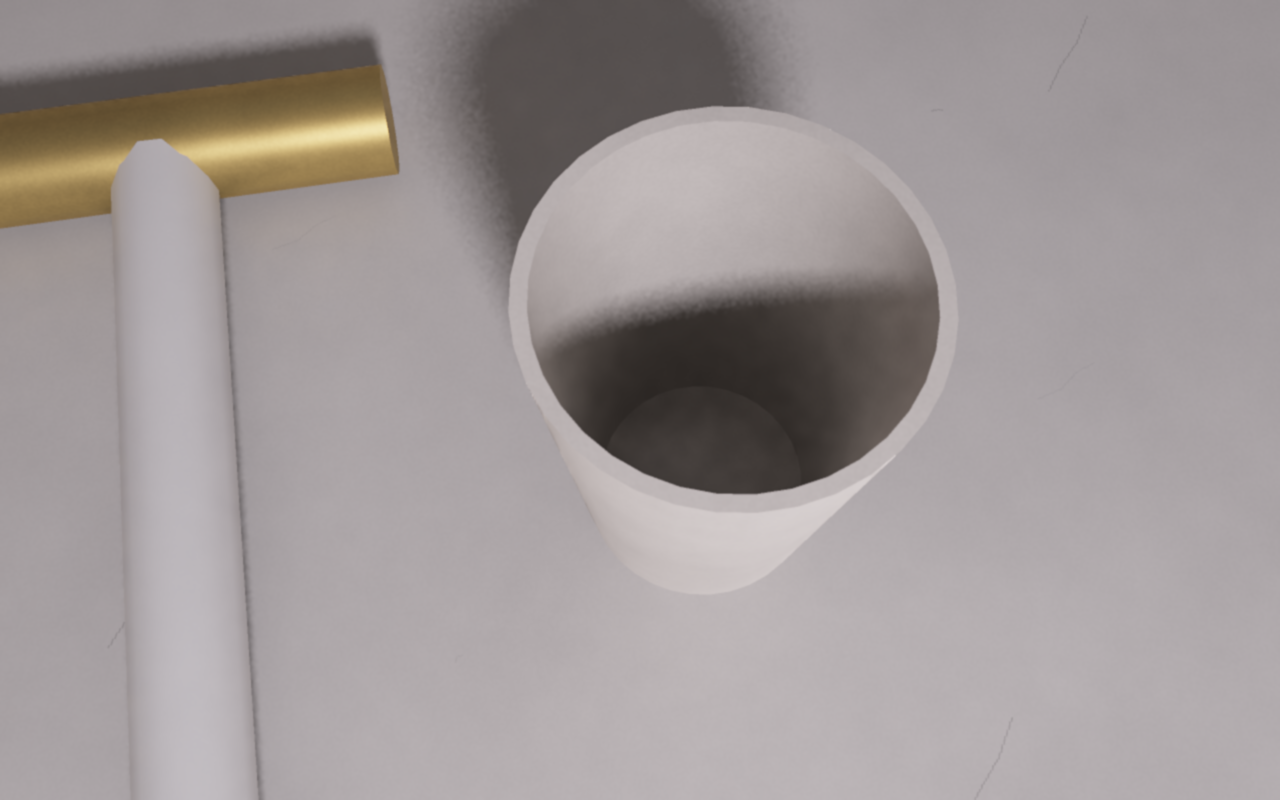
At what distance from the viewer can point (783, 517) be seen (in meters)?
0.22

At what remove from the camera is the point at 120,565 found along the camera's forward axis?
1.023 feet

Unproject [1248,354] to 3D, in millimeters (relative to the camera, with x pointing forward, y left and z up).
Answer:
(335, -148, 11)

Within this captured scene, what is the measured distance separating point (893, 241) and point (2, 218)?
21.4 centimetres

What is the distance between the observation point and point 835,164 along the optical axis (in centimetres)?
24.3

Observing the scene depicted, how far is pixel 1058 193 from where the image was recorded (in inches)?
13.82

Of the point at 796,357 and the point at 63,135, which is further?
the point at 63,135

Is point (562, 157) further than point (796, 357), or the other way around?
point (562, 157)

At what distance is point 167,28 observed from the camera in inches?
14.39

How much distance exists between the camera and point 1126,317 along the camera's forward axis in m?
0.34

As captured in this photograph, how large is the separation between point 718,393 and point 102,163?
0.15m

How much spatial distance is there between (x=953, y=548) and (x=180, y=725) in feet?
0.56

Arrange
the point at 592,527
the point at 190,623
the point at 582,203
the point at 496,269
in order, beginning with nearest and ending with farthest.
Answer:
1. the point at 582,203
2. the point at 190,623
3. the point at 592,527
4. the point at 496,269

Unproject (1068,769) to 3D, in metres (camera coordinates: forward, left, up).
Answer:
(0.298, -0.092, -0.080)

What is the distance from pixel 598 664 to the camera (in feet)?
1.00

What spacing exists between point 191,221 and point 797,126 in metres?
0.15

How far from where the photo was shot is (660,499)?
0.707 ft

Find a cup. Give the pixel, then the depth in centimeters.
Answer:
(728, 335), 30.4 centimeters
